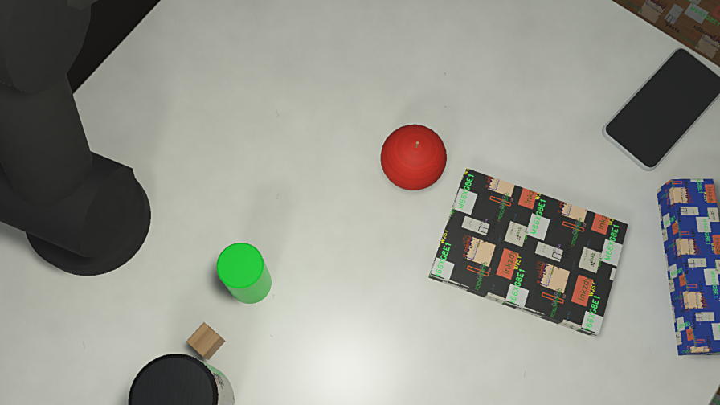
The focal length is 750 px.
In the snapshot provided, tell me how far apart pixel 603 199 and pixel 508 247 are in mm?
123

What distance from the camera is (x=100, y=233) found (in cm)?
67.7

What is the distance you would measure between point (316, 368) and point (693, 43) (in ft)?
5.224

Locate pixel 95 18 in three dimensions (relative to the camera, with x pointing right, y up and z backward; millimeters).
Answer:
(-368, 257, -1050)

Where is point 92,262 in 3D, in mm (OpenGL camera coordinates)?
(-257, -58, -725)

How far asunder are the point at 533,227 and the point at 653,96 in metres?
0.210

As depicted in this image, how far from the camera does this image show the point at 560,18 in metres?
0.856

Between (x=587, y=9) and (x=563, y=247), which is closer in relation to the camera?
(x=563, y=247)

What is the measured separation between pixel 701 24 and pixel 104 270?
1.732 m

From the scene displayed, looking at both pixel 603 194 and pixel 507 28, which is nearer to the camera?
pixel 603 194

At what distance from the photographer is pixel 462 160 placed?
0.804 metres

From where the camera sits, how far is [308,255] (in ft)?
2.522

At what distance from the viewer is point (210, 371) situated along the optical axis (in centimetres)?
62.9

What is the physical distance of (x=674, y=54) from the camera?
83.8 cm

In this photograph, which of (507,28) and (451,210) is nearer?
(451,210)

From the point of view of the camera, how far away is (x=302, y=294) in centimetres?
75.7

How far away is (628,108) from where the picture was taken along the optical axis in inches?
32.18

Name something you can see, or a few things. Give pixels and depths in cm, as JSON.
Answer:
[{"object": "block", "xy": [206, 341], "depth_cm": 70.8}, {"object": "phone", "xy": [663, 109], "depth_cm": 81.8}, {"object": "box", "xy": [693, 262], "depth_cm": 73.8}, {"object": "book", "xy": [529, 252], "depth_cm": 75.8}]
